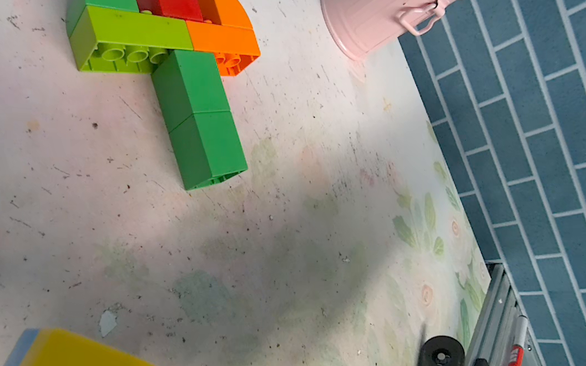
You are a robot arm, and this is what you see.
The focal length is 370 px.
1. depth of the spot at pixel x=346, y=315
Around 34.1 cm.
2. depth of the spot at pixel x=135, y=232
Around 21.3 cm.
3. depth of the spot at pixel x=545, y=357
Around 71.1 cm.
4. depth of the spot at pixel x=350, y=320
Around 34.3 cm.
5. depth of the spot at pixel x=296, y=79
Around 37.4 cm.
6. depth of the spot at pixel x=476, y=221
Around 69.3 cm.
